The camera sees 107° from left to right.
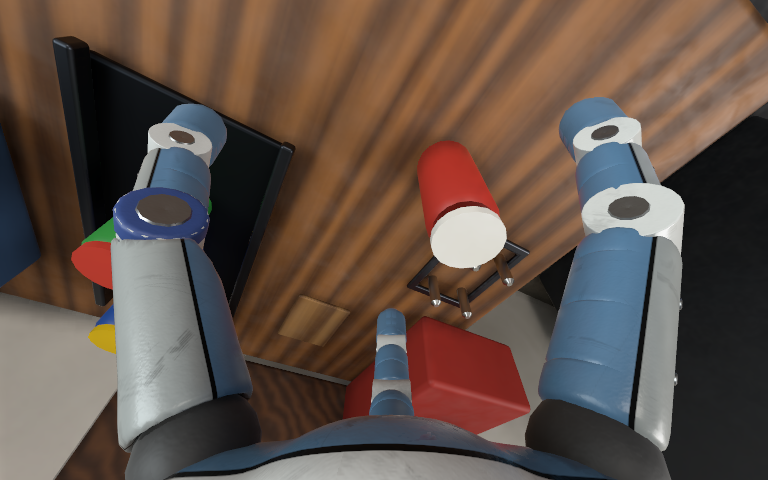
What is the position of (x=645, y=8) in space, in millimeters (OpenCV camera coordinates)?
(227, -201, 249)

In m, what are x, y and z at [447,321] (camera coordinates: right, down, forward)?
(0.122, 0.157, 0.552)

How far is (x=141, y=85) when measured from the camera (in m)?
0.284

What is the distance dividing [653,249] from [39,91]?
505 millimetres

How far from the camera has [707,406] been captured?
0.886 metres

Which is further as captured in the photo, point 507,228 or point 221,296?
point 507,228

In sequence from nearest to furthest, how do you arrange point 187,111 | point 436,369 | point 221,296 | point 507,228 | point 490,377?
1. point 221,296
2. point 187,111
3. point 507,228
4. point 436,369
5. point 490,377

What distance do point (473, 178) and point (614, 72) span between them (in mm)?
181

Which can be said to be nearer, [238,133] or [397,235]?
[238,133]

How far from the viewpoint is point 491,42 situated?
26.6cm

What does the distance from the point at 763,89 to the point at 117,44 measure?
63.5 centimetres

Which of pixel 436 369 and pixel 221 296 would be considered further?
pixel 436 369

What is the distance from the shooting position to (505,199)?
1.230ft

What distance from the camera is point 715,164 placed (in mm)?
1103

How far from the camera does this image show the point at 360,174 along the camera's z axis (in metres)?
0.355

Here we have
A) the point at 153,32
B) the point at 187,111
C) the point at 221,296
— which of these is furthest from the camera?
the point at 153,32

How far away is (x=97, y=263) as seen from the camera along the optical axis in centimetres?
26.4

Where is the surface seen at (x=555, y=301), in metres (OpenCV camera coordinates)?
(0.883, 0.317, 1.476)

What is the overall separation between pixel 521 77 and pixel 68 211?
0.599 meters

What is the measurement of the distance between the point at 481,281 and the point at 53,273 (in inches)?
28.27

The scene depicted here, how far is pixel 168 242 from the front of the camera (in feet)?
0.202

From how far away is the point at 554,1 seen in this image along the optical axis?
0.810 feet

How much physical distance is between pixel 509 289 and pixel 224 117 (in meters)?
0.477
